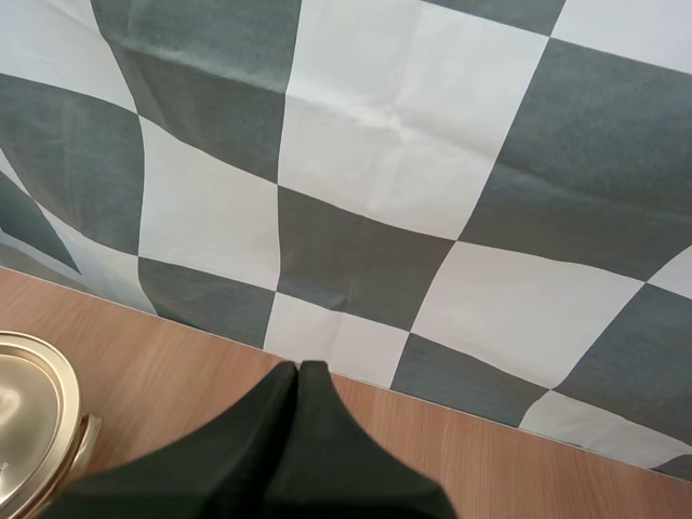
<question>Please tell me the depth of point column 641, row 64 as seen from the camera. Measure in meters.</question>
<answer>Roughly 0.232 meters from the viewpoint.</answer>
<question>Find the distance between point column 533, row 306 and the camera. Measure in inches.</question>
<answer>Roughly 15.0 inches from the viewpoint.</answer>
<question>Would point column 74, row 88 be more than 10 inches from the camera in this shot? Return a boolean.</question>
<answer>True</answer>
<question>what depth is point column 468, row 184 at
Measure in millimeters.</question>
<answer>The camera is 301 millimeters from point column 468, row 184.</answer>
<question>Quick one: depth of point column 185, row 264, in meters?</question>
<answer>Close to 0.468 meters.</answer>
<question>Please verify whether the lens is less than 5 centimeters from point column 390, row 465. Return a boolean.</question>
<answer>False</answer>
